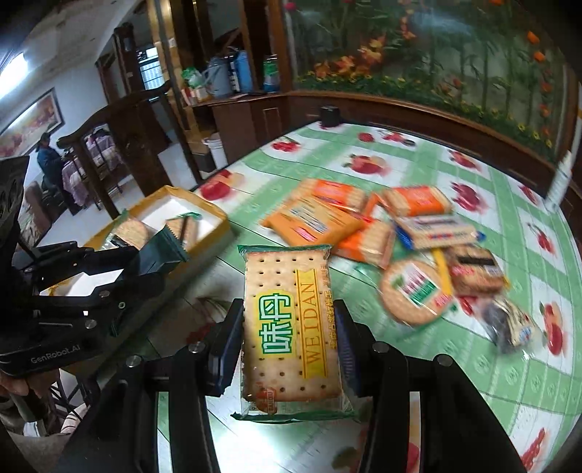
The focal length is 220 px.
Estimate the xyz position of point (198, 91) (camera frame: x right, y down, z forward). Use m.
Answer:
(-0.734, -1.257, 1.396)

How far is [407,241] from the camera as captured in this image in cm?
21.2

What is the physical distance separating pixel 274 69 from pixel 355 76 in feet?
1.736

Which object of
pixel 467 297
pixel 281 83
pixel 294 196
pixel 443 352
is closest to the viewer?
pixel 443 352

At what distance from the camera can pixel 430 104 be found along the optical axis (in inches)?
31.89

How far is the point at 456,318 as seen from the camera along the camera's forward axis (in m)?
0.173

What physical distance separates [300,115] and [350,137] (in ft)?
3.171

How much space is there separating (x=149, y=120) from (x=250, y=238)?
12.021 feet

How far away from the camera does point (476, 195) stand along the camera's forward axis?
298mm

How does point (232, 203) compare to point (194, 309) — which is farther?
point (232, 203)

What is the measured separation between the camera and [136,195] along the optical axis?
2.064 metres

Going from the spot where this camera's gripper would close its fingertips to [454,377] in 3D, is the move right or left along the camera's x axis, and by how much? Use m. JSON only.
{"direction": "right", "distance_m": 0.057}

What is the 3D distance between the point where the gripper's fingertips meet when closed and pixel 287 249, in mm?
35

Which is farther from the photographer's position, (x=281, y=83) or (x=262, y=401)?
(x=281, y=83)

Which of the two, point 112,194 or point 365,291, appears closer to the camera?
point 365,291

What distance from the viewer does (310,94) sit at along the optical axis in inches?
43.69

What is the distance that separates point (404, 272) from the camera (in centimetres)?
20.2

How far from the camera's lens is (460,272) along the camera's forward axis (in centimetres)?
17.9

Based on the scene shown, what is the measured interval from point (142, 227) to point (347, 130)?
524mm

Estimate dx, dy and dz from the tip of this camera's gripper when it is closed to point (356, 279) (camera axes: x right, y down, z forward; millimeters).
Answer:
(70, -1, 96)

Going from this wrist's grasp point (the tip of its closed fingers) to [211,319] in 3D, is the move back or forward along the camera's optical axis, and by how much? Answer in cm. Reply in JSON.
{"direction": "forward", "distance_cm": 8.3}

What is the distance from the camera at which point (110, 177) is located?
222.2cm

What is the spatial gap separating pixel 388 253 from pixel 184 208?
0.306 m

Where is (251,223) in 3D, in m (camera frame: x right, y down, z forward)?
(-0.051, -0.031, 0.306)

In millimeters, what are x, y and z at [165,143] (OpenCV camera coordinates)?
(-2054, -1707, 3054)

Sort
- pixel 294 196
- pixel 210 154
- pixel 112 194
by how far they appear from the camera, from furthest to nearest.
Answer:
pixel 112 194, pixel 210 154, pixel 294 196

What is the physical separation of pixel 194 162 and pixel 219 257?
64.7 cm
